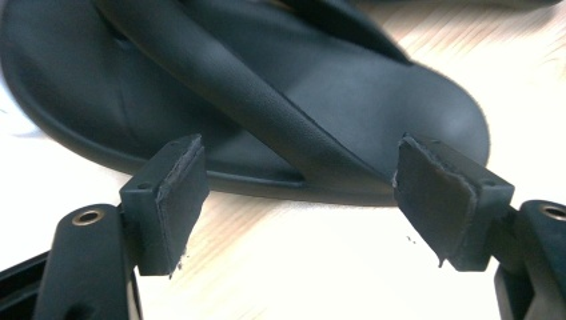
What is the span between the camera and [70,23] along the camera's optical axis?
16.4 cm

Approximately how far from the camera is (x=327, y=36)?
0.661ft

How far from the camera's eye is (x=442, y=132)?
0.184m

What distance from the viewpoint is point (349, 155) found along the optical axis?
0.132 meters

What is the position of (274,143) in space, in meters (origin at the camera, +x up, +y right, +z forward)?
(0.007, -0.003, 0.122)

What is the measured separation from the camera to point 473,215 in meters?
0.072

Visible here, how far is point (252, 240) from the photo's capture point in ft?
0.555

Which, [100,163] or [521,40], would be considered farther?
[521,40]

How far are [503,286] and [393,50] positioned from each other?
16.9 cm

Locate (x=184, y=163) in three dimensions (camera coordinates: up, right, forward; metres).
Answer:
(-0.001, -0.029, 0.086)

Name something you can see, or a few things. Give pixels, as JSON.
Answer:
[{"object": "strap", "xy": [267, 87]}]

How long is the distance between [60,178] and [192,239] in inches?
3.14

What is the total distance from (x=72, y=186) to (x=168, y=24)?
11.5cm

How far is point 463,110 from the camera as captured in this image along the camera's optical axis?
0.619ft

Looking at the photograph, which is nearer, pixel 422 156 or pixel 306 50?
pixel 422 156

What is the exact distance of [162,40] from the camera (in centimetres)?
9.8

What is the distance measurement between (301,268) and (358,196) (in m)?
0.055

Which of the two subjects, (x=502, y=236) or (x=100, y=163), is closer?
(x=502, y=236)
